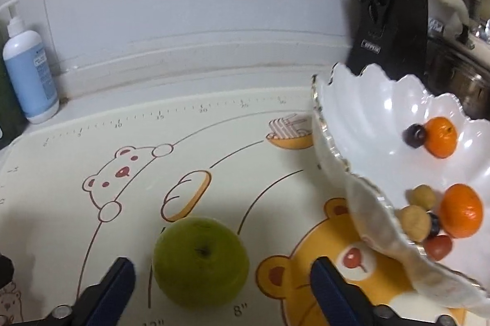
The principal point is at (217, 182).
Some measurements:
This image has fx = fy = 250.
quick one: x, y, z of the green apple from the camera in centimeters? axes x right, y down, z forward.
(-0.9, 3.3, 10.7)

